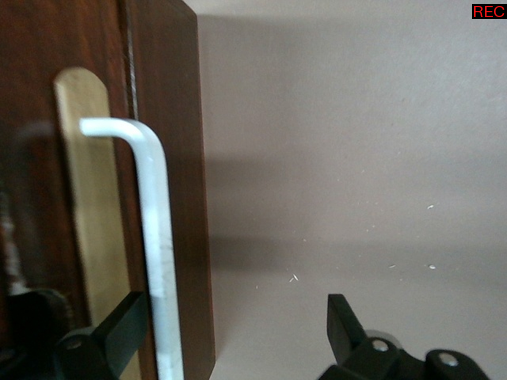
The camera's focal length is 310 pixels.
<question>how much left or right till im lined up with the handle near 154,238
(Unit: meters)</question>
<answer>left 0.04 m</answer>
